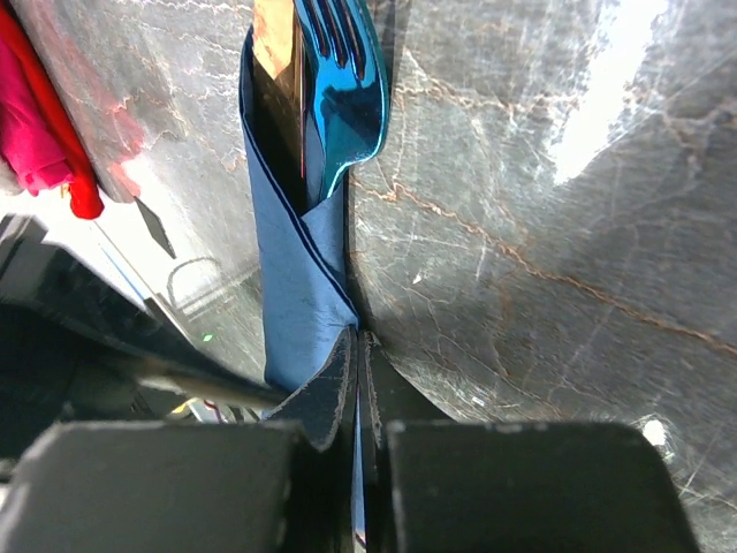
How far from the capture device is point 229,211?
0.19 metres

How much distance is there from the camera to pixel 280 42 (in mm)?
101

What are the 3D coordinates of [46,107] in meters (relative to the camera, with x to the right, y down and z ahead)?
(-0.237, -0.126, 0.331)

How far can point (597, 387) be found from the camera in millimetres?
87

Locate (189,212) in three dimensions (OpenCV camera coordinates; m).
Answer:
(-0.092, -0.034, 0.233)

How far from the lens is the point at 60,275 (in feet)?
0.45

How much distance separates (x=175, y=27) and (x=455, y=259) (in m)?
0.12

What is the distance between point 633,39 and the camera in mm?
54

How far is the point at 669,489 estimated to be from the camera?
32 millimetres

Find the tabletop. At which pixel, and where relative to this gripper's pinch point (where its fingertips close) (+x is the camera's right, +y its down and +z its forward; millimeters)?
(553,230), offset (34, -29, -73)

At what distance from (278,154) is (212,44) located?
3.8cm

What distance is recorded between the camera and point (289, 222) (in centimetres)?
13.3

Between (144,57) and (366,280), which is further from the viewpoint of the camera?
(144,57)

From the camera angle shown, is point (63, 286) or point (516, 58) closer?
point (516, 58)

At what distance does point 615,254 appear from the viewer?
0.230 feet

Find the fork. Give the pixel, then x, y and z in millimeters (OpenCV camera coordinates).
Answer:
(343,98), at (-5, -38, 95)

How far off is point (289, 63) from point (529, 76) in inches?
2.31

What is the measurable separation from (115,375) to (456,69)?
15.5 centimetres

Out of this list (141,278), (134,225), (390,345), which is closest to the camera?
(390,345)
